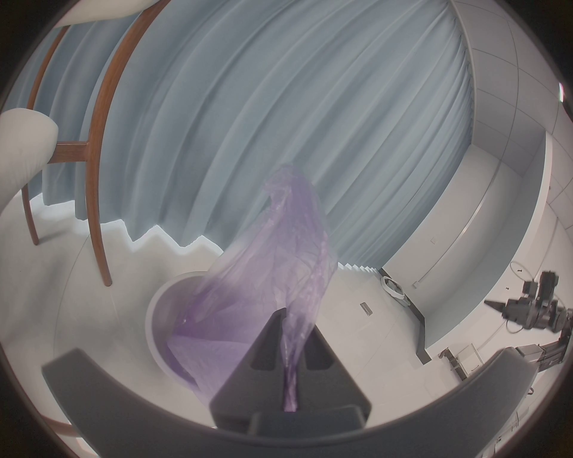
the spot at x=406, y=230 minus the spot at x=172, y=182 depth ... 1160 mm
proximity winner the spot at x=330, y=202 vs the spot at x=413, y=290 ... the spot at x=330, y=202
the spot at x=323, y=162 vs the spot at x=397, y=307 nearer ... the spot at x=323, y=162
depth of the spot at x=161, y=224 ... 529 mm
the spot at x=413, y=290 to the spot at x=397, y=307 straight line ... 638 mm
